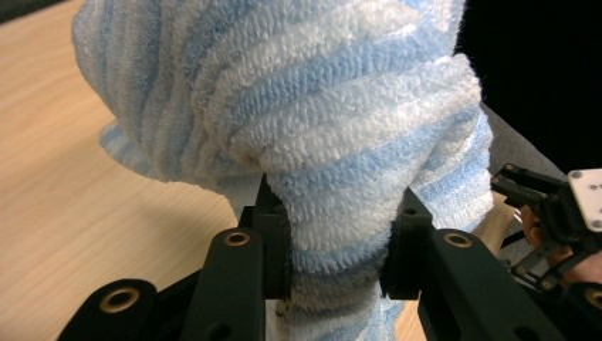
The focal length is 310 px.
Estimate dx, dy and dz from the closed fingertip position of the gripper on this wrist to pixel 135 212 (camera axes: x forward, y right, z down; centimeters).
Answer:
(18.3, -17.0, 3.3)

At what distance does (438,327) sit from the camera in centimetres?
6.7

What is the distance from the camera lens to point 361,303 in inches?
3.39

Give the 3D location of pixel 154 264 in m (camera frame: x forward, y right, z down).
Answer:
(0.285, -0.137, 0.088)

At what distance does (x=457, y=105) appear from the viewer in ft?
0.266

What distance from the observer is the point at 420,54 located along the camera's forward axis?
74 mm

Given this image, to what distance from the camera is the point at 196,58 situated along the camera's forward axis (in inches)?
3.12

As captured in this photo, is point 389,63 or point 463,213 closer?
point 389,63

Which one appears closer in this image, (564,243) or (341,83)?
(341,83)

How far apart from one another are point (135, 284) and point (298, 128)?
0.047 meters

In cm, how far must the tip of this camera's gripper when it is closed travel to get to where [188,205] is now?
23.8

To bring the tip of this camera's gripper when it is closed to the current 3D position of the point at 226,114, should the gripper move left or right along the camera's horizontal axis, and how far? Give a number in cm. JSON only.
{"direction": "left", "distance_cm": 2.9}

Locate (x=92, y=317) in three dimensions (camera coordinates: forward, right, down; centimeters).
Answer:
(5.1, -3.5, 2.5)

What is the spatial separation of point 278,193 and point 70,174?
300mm

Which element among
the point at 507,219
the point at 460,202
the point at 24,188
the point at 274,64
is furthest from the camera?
the point at 507,219

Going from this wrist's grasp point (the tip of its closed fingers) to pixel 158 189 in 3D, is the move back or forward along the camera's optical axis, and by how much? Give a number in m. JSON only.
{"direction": "forward", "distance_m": 0.198}

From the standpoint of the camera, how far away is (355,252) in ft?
0.260

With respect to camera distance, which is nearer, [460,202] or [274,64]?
[274,64]

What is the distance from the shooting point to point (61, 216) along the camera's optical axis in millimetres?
277

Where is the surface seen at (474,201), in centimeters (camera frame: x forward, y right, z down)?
(10.7, 6.1, 1.1)

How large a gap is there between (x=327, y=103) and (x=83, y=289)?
0.972ft

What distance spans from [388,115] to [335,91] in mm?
14

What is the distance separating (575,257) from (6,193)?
0.524 meters

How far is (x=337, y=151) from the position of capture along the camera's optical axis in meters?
0.072

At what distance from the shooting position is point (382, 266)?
8.3 cm

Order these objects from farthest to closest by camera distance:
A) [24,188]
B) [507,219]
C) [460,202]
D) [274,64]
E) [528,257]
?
[507,219] > [528,257] > [24,188] > [460,202] > [274,64]

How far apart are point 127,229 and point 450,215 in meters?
0.287
